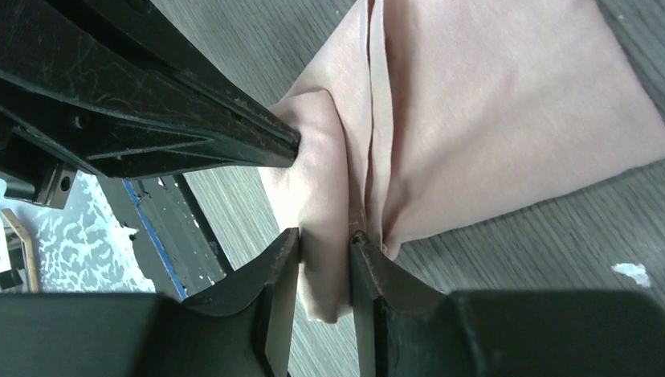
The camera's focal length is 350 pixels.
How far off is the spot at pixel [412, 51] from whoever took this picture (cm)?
Somewhere near 12.5 centimetres.

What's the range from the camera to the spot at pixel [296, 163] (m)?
Somewhere near 0.152 metres.

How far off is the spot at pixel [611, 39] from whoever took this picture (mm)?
Somewhere near 100 millimetres.

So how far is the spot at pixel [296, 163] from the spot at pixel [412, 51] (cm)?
It's about 6.4 centimetres.

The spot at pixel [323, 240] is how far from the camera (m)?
Its depth is about 0.138 metres.

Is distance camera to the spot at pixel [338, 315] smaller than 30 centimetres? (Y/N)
Y

